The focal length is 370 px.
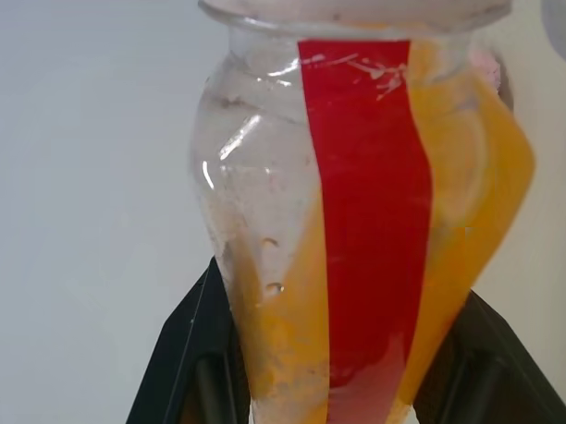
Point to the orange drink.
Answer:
(477,188)

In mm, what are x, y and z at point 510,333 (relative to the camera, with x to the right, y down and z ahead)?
(44, 24, 69)

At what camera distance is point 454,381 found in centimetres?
6.5

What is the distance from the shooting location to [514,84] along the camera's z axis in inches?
12.11

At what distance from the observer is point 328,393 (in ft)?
0.22

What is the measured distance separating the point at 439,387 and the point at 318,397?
0.02 metres

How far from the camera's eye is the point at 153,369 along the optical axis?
6.1cm

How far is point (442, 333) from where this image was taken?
6.7 centimetres

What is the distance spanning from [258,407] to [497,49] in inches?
14.66

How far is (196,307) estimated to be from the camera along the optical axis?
0.07 metres

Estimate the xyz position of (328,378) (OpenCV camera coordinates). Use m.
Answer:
(0.008, 0.031, 0.066)

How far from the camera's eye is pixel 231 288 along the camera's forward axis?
71mm

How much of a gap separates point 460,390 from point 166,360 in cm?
5.2

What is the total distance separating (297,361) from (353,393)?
13 mm

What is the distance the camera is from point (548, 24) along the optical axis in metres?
0.30
